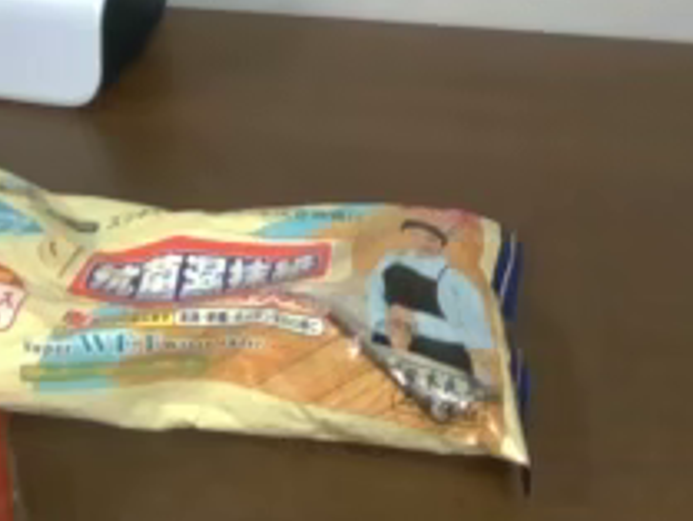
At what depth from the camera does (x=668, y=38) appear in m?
0.61

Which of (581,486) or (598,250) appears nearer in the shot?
(581,486)

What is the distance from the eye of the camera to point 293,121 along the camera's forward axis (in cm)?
52.9

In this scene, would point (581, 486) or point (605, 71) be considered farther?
point (605, 71)

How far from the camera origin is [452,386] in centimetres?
32.8

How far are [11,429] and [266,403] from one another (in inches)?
3.53

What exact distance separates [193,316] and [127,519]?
2.45 inches

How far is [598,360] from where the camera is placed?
0.39 m

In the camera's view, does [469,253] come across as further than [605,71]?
No

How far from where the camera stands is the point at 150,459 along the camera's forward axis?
13.61 inches

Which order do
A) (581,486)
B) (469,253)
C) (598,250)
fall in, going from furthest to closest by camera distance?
(598,250) → (469,253) → (581,486)

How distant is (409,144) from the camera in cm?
51.1

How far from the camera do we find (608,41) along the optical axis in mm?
606

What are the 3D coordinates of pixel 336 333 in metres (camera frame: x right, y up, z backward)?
(-0.003, -0.021, -0.332)

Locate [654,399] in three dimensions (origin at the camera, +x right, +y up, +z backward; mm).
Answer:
(103, -46, -369)

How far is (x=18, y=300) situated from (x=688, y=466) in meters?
0.21

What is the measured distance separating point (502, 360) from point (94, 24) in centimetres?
27.7

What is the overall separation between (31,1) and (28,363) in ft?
0.81

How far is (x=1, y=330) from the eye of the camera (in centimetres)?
32.7

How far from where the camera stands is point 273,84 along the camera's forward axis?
1.837 ft

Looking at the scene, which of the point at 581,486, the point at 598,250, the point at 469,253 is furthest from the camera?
the point at 598,250

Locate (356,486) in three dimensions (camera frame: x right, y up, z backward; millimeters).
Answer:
(3, -68, -338)

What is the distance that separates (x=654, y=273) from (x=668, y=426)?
0.09 meters
